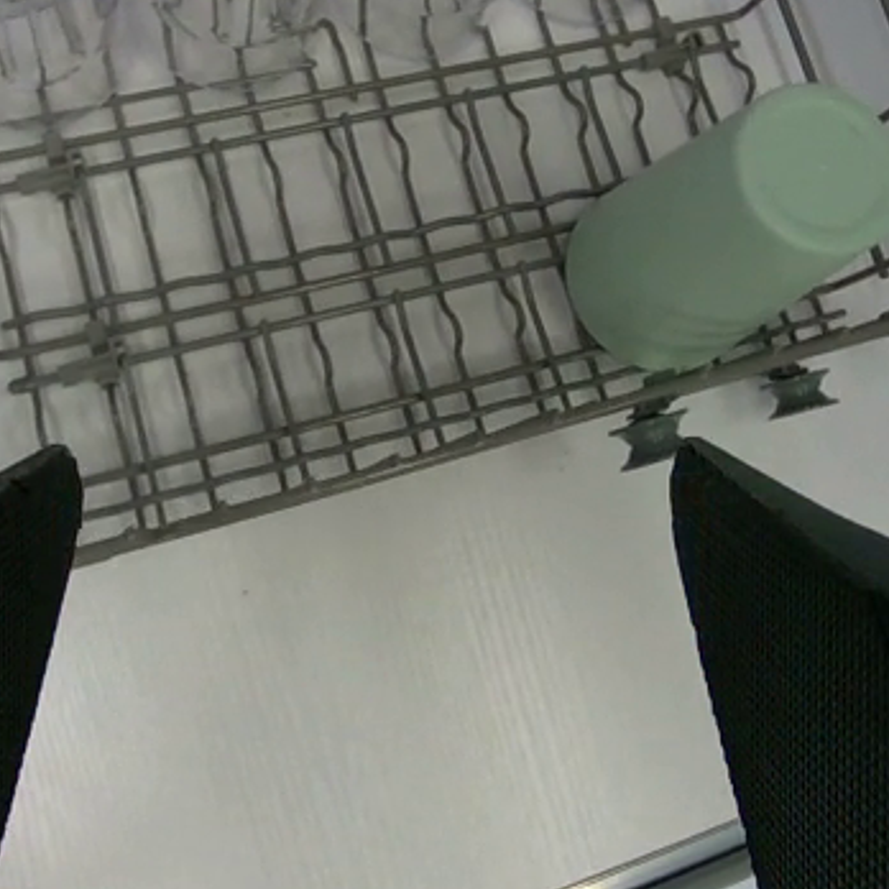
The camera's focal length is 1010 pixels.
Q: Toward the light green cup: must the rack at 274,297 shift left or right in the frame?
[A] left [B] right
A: [B]
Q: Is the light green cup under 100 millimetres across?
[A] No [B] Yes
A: [B]
